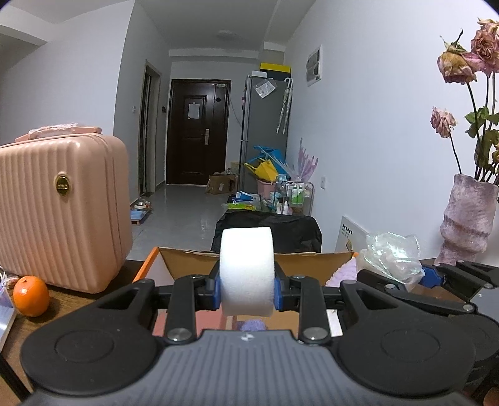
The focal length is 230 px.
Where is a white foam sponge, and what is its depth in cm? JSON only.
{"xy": [247, 269], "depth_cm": 12.1}
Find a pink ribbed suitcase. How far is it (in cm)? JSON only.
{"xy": [59, 212], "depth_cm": 23.3}
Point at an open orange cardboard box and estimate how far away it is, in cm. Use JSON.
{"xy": [187, 262], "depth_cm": 34.6}
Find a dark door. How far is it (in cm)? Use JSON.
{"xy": [195, 137], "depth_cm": 436.1}
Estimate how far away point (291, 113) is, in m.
2.61
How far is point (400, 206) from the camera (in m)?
0.86
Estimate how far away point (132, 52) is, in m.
2.09
